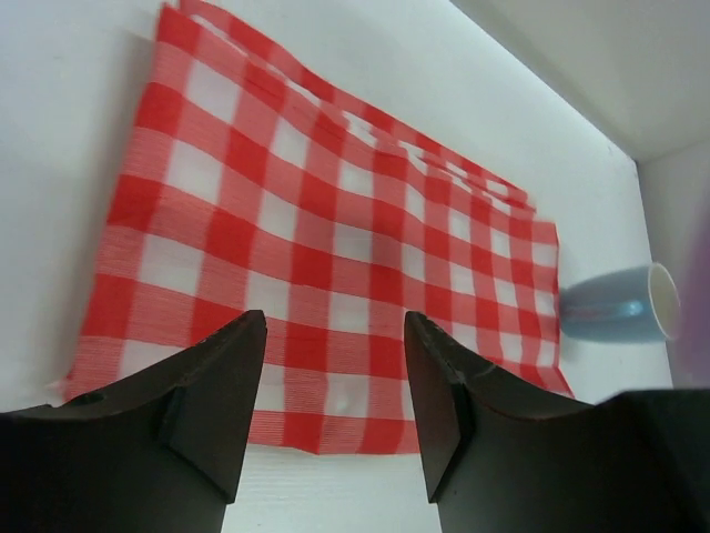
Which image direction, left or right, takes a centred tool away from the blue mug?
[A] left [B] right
A
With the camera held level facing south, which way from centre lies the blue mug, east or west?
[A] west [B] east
A
